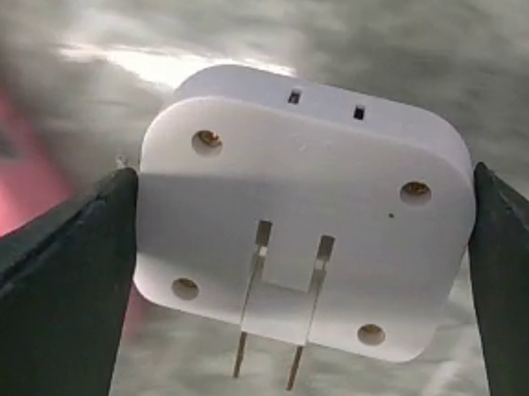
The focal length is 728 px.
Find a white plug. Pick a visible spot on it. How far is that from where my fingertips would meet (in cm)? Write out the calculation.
Where the fingertips would meet: pixel (300, 189), depth: about 14.9 cm
White plug: pixel (306, 187), depth: about 13.5 cm
Ahead = object depth - fingertip depth = 13.5 - 14.9 = -1.4 cm
Right of the fingertips: about 0.2 cm
Down from the fingertips: about -0.2 cm
Total distance = sqrt(ahead^2 + right^2 + down^2) = sqrt((-1.4)^2 + 0.2^2 + (-0.2)^2) = 1.4 cm
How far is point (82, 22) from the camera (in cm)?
21.3
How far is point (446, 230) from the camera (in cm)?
13.6
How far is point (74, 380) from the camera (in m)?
0.11
